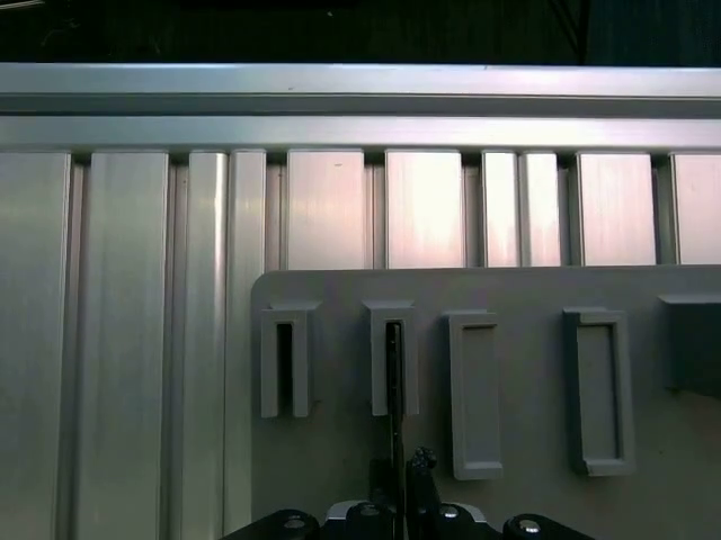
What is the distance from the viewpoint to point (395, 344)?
0.148 meters

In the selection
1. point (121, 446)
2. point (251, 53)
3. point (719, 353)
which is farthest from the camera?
point (251, 53)

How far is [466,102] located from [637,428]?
14.5cm

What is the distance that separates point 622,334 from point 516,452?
0.059 metres

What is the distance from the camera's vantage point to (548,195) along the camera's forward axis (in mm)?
182

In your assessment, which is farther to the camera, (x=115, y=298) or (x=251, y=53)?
(x=251, y=53)

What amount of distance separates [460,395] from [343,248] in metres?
0.071

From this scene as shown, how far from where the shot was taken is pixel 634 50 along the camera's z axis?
1019mm

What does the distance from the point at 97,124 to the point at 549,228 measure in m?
0.188

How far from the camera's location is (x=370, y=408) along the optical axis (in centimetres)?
16.4

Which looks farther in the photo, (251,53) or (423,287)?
(251,53)

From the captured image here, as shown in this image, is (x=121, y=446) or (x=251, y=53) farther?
(x=251, y=53)

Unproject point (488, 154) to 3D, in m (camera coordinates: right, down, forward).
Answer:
(0.053, -0.050, 0.182)

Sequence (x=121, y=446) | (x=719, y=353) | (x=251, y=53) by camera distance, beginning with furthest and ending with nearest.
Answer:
(x=251, y=53)
(x=121, y=446)
(x=719, y=353)

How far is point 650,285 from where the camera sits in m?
0.174

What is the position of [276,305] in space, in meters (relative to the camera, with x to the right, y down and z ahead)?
(-0.031, 0.011, 0.170)

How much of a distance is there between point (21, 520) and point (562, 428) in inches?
8.22

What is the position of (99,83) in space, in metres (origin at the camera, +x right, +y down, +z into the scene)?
(-0.104, -0.078, 0.178)

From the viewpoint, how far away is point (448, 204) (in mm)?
180

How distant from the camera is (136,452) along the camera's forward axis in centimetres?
17.0

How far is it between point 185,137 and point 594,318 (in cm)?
17.2

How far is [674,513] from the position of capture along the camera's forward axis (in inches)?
6.63

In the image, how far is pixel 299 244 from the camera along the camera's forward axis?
0.177m
